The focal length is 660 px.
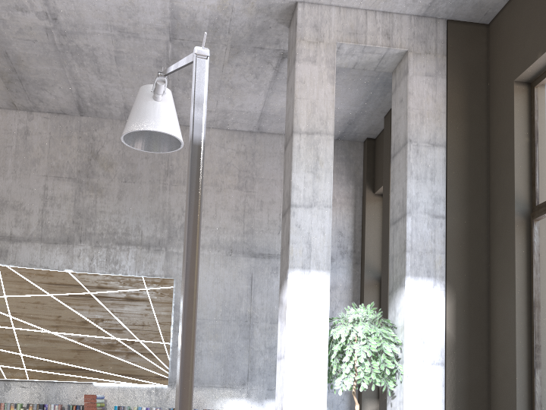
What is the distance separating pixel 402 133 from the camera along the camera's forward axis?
694 cm

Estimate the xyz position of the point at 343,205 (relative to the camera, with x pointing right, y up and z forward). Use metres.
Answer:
(1.06, -0.02, 10.12)

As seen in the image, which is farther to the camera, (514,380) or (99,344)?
(99,344)

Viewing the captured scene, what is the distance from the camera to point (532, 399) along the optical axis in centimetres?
569

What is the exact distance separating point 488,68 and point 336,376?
138 inches

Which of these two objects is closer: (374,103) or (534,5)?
(534,5)

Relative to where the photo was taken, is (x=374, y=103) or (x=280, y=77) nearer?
(x=280, y=77)

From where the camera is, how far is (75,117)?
32.3ft

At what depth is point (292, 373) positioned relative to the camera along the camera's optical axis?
598 centimetres

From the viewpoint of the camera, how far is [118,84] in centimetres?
887

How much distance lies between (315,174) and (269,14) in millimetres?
1832

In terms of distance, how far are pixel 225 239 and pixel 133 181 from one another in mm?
1568

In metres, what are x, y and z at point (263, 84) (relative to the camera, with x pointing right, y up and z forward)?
(-0.12, 1.49, 8.73)

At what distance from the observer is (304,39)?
22.6 ft

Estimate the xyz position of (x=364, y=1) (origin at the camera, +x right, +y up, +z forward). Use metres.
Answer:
(0.90, 1.97, 6.94)

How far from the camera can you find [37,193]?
9.47 metres

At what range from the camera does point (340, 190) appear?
10.2m

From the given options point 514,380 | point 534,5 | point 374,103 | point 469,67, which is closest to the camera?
point 514,380

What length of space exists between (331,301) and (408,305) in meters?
3.44

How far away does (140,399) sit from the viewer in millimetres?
8912

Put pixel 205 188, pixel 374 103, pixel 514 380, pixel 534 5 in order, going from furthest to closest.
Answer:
pixel 205 188 > pixel 374 103 > pixel 534 5 > pixel 514 380

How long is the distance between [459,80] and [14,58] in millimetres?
5158

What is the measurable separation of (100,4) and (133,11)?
328 mm
